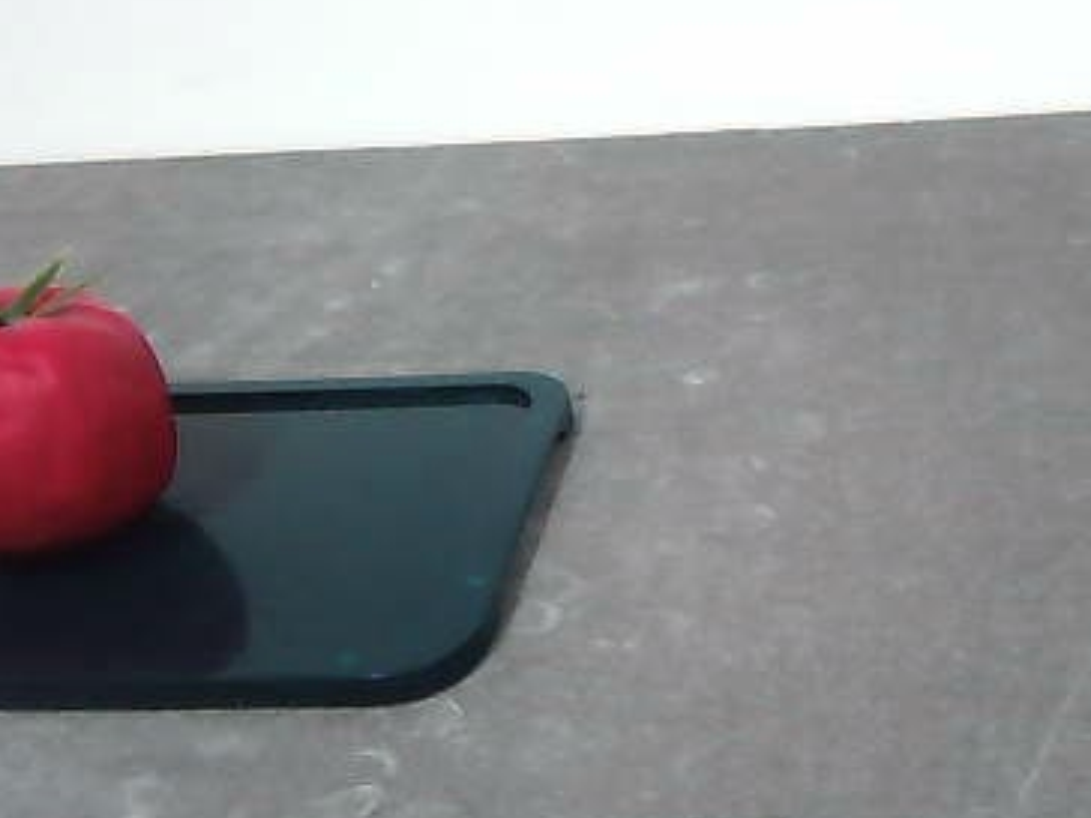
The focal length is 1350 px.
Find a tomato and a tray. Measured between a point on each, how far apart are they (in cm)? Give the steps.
Tomato: at (19, 417), depth ≈ 34.5 cm
Tray: at (331, 552), depth ≈ 37.5 cm
Gap in the image plane ≈ 7.8 cm
Depth gap = 37.5 − 34.5 = 3.0 cm
Distance = √(gap in the image plane² + depth gap²) = √(7.8² + 3.0²) = 8.4 cm
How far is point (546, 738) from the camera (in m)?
0.312
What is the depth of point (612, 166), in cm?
65.2
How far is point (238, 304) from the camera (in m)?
0.540
